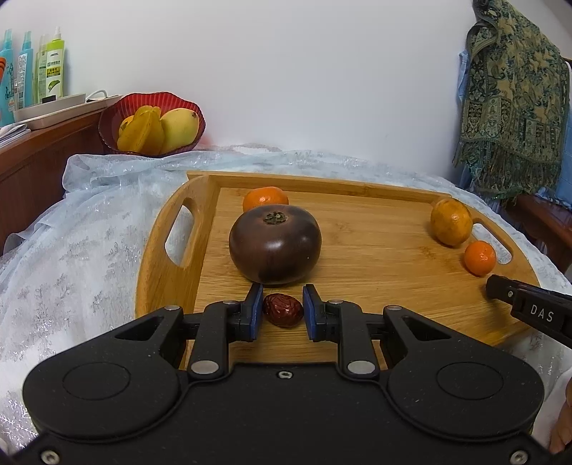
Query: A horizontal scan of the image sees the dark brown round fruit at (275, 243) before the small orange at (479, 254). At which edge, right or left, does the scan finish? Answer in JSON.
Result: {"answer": "right"}
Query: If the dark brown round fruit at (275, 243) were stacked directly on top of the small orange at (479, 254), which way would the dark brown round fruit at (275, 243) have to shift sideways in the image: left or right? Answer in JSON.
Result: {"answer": "right"}
